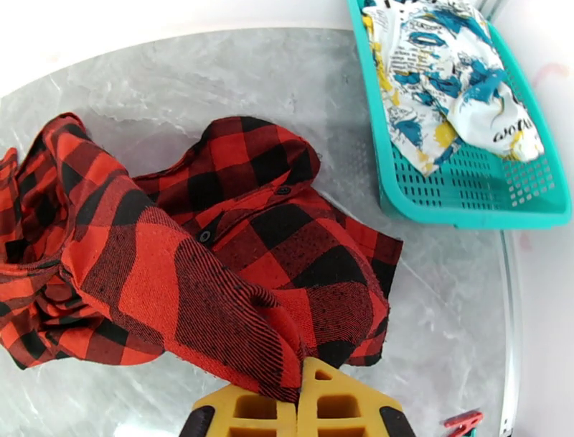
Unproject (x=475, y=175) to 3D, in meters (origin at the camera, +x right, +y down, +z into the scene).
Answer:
(0.238, -0.059, 0.343)

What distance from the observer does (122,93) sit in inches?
14.06

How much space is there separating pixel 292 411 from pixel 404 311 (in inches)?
10.29

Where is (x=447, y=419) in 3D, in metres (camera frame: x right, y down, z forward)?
(0.175, 0.228, 0.251)

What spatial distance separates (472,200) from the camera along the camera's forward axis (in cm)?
33.1

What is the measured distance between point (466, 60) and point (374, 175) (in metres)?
0.202

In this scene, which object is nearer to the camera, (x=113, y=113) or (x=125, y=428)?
(x=125, y=428)

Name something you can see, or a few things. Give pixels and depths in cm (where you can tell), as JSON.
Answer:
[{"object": "printed garment", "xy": [445, 80], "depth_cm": 32.2}, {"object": "basket", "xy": [466, 209]}, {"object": "clip", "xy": [463, 422], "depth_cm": 24.1}]

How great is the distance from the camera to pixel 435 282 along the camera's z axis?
11.86 inches

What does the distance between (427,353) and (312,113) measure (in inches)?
12.10

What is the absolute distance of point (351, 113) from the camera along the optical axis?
0.359 meters

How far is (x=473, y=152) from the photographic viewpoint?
0.353 meters

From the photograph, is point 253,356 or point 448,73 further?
point 448,73

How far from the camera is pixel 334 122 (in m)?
0.353

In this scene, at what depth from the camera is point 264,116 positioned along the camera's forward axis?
1.150 ft

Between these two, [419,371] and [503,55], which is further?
[503,55]

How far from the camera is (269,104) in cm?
35.6

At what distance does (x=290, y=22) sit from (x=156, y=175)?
1.038 feet
